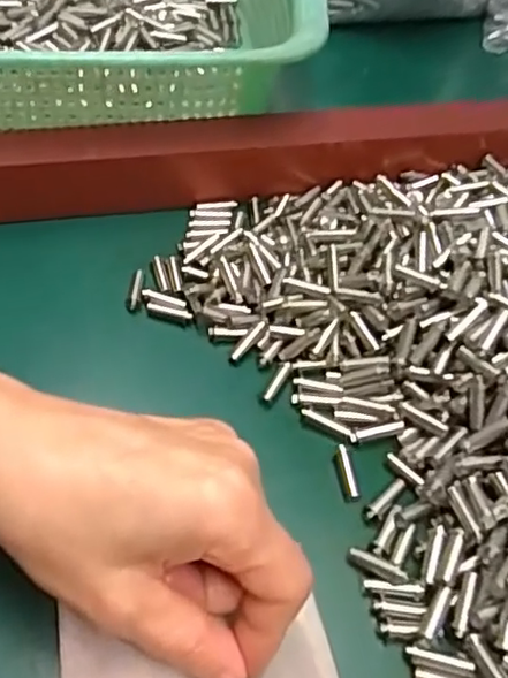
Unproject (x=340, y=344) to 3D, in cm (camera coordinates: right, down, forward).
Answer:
(3.6, 0.1, 30.7)

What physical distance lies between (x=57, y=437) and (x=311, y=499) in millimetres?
115

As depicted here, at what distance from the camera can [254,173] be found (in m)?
0.353

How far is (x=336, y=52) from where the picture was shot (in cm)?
49.2

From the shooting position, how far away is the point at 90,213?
0.351 metres

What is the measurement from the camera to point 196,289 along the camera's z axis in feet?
1.040

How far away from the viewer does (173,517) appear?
0.655 feet

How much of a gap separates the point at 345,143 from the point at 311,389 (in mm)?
132

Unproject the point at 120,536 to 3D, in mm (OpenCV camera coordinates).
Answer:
(-38, 54, 200)

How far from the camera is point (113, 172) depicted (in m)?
0.332

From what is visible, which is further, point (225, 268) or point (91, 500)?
point (225, 268)

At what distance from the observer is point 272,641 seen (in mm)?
223

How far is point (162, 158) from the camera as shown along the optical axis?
1.088ft

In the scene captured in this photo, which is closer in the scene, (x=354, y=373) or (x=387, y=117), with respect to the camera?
(x=354, y=373)

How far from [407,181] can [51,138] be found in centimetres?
18.3

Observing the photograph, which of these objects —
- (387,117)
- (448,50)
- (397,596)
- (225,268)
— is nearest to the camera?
(397,596)

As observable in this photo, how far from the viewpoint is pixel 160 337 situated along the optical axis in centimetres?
31.5

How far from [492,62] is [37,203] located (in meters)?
0.334

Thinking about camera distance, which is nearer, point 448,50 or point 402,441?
point 402,441

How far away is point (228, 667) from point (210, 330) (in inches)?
5.41

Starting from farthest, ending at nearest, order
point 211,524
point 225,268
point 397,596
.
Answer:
point 225,268
point 397,596
point 211,524

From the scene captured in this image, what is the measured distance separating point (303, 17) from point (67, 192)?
0.144 metres

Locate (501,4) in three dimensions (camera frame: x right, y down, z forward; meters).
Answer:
(0.169, -0.232, 0.479)
